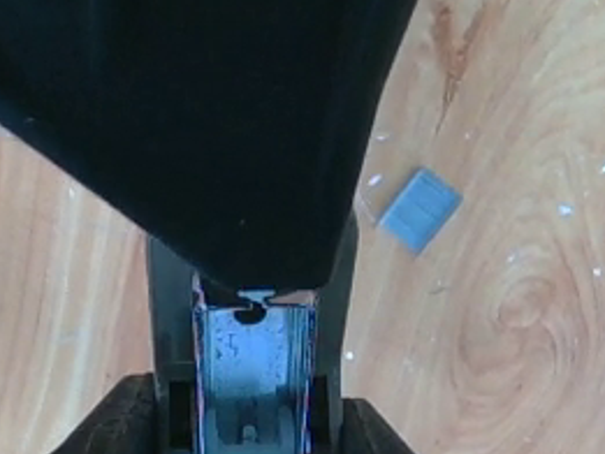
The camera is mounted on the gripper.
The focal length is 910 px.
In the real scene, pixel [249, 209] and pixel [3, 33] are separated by 2.8 centimetres, point to point.
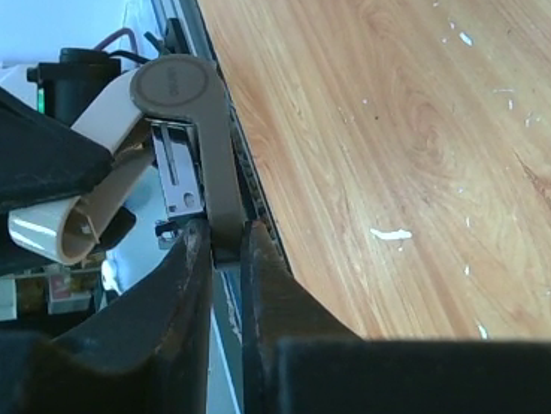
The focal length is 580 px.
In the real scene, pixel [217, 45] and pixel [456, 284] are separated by 33.4 centimetres, point to point.
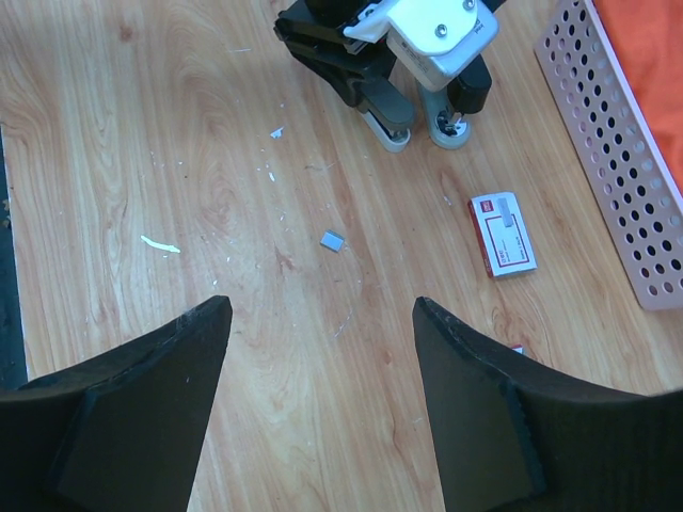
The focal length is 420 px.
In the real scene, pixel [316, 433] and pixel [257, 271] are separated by 13.1 centimetres, point to point.
